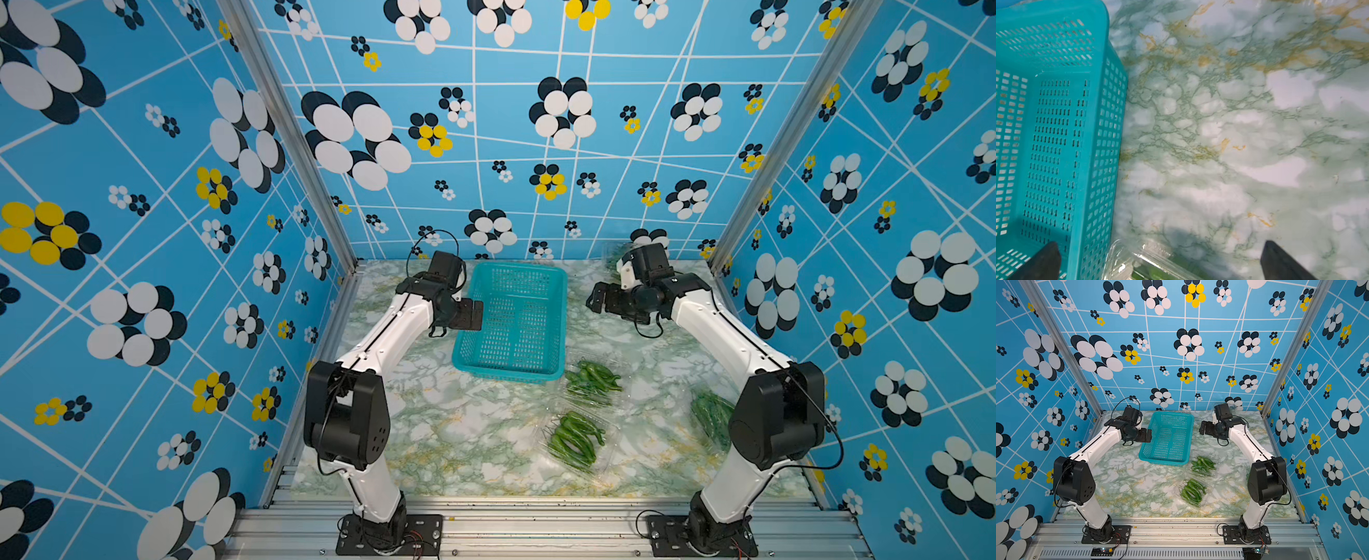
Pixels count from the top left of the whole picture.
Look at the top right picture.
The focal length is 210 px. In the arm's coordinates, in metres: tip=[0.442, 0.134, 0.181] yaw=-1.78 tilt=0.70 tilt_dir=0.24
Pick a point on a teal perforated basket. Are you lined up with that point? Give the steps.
Teal perforated basket: pixel (1091, 133)
Going straight down, the gripper lands at: (1202, 203)
Offset right in the image ≈ -0.090 m
Offset up in the image ≈ 0.068 m
Image right, in the arm's axes = (cos(yaw), sin(yaw)) = (cos(-1.78), sin(-1.78)) = (-0.208, -0.978)
Image up, in the arm's axes = (-sin(yaw), cos(yaw)) = (0.978, -0.208)
Move = offset right × image right + offset up × image up = -0.090 × (-0.208, -0.978) + 0.068 × (0.978, -0.208) = (0.085, 0.074) m
New position = tip + move = (0.442, 0.134) + (0.085, 0.074) = (0.527, 0.208) m
Length of the move = √(0.085² + 0.074²) = 0.113 m
Lined up (within 0.02 m)? 0.113 ≥ 0.02, so no
